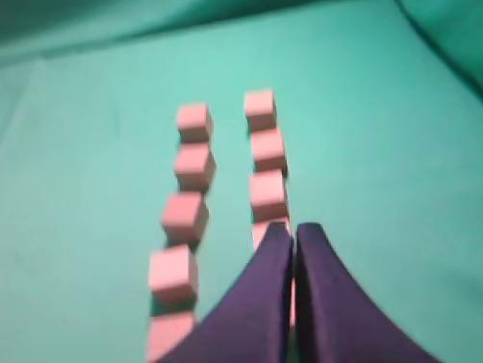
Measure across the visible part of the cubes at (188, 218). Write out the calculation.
Physical span ≈ 3.8 cm
Edges: (163, 218), (207, 218)
Span in the image = 207 - 163 = 44 px
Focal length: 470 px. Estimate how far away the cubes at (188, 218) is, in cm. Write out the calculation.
Distance from the camera = focal length * physical span / span in the image = 470 * 3.8 / 44 = 40.6 cm
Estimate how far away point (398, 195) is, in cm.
42.6
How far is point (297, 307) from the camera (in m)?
0.105
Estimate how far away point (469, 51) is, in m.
0.512
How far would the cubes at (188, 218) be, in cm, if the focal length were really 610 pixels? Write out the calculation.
Distance from the camera = focal length * physical span / span in the image = 610 * 3.8 / 44 = 52.7 cm
